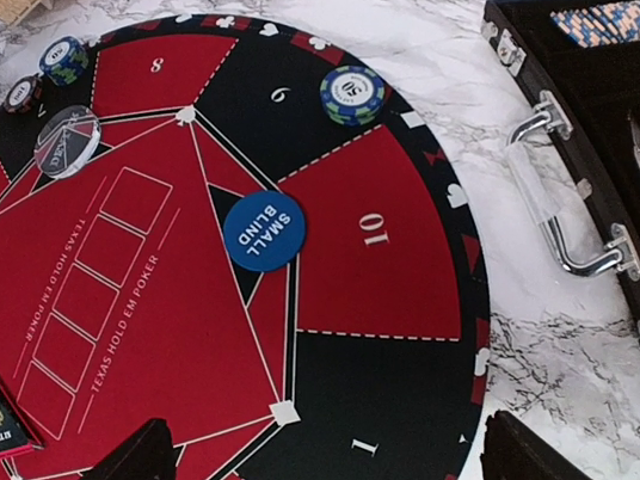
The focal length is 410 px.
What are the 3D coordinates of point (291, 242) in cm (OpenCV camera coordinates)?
(-1.6, 0.2, 23.1)

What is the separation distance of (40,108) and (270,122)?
22.0 cm

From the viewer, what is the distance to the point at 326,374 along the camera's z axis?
0.210 m

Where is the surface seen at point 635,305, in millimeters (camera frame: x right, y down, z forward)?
(189, 40, 195)

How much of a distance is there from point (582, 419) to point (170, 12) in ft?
1.429

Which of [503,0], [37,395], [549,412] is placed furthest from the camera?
[503,0]

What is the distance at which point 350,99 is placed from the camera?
24.4 centimetres

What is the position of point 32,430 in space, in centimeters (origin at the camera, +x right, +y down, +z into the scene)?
(-19.2, 12.7, 20.9)

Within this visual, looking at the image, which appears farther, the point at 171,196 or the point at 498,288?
the point at 171,196

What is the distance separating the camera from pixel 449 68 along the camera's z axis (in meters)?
0.266

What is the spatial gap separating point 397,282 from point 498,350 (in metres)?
0.069

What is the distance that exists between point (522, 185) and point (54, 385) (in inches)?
12.60

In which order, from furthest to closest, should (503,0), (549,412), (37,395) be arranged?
(503,0) > (37,395) > (549,412)

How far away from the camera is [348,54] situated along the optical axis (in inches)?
10.76

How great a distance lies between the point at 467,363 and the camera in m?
0.204

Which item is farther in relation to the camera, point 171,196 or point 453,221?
point 171,196

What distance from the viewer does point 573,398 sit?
19.3cm

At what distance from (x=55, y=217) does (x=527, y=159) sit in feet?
1.046

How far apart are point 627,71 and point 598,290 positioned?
0.178 m

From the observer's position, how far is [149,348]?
0.222 m

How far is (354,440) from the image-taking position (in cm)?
19.8

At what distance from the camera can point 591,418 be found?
7.39 inches
